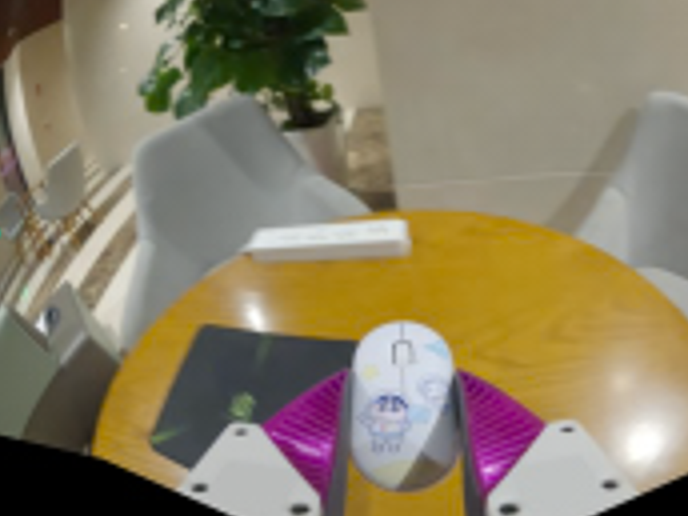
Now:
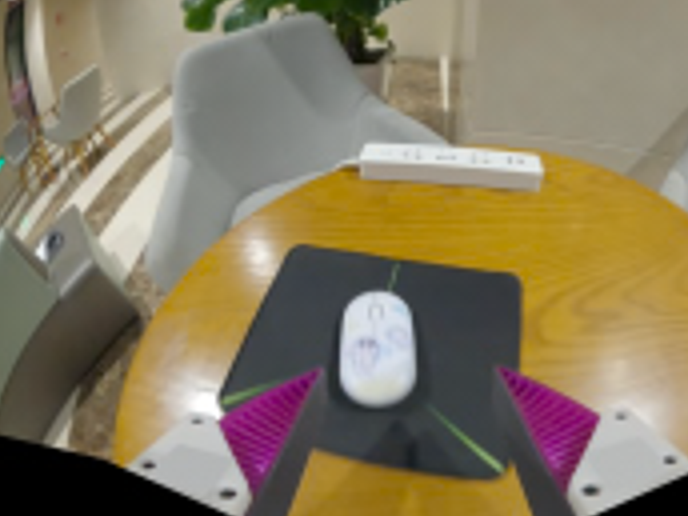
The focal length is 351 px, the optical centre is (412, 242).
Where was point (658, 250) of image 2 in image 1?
[530, 294]
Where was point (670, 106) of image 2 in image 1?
[600, 119]
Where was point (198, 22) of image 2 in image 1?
[156, 103]
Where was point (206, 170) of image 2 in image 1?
[168, 251]
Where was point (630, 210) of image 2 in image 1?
[505, 256]
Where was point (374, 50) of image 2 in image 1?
[322, 110]
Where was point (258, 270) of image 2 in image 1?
[178, 345]
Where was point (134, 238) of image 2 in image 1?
[125, 310]
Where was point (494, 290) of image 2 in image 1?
[339, 355]
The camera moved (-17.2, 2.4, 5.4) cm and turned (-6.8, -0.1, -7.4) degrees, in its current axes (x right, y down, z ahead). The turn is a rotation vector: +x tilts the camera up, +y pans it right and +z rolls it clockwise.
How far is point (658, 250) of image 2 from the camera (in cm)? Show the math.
In image 1: (530, 294)
Lens distortion: too large to triangulate
Depth: about 36.5 cm
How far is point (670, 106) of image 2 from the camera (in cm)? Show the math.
In image 1: (600, 119)
Lens distortion: too large to triangulate
Depth: about 76.3 cm
